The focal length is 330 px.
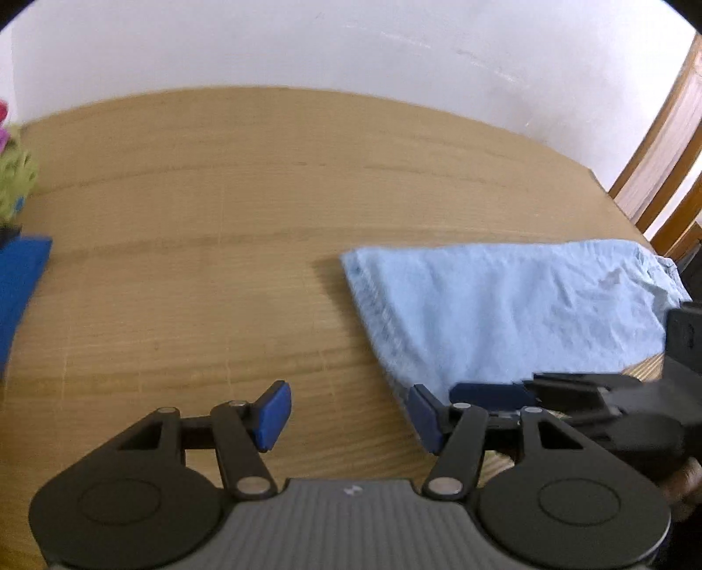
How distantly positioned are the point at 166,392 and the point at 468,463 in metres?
0.205

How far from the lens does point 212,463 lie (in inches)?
6.17

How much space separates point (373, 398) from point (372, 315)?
66 mm

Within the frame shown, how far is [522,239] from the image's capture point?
1.370 feet

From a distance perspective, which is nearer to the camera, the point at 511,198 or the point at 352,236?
the point at 352,236

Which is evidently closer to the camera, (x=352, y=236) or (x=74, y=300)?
(x=74, y=300)

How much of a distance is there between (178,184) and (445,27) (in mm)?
610

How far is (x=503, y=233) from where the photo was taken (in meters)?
0.411

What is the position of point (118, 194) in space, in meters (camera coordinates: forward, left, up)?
(0.296, 0.279, 0.120)

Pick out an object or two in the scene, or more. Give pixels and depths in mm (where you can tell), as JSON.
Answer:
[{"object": "white wall", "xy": [351, 44], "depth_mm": 481}, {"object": "folded light-blue denim garment", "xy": [505, 307]}]

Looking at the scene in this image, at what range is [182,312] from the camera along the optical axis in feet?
0.771

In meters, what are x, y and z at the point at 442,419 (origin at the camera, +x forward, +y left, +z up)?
(0.095, -0.028, -0.038)

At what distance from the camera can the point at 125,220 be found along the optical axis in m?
0.277

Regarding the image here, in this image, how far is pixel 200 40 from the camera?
1.238 ft

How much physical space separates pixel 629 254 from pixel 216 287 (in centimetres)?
70.1

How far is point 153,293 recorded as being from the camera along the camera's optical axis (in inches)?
9.36

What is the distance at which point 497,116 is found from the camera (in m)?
0.714

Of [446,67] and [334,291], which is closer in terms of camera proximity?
[334,291]
